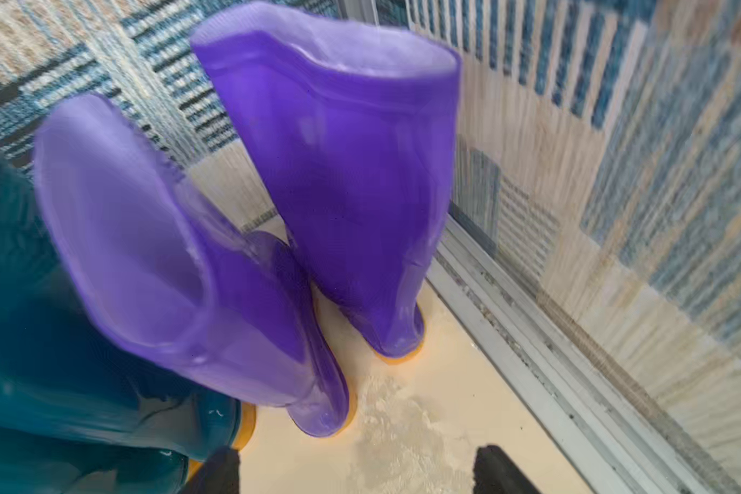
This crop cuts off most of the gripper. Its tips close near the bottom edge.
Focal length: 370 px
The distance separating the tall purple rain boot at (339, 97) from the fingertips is 14.4 cm.
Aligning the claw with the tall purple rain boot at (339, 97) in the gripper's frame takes 1.0 cm to the left and 7.7 cm up.
